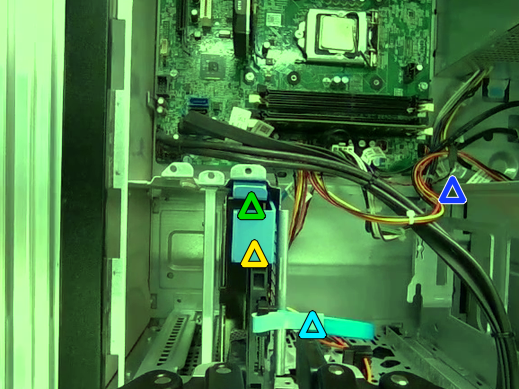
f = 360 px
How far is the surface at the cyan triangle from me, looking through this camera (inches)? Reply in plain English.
Roughly 6.5 inches from the viewpoint.
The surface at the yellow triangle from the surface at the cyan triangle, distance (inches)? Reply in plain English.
Just about 1.7 inches.
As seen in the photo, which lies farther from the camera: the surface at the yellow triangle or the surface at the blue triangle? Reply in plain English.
the surface at the blue triangle
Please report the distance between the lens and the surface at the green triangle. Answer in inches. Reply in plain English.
It's 6.9 inches away.
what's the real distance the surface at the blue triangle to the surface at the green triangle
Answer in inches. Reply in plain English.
The distance is about 7.3 inches.
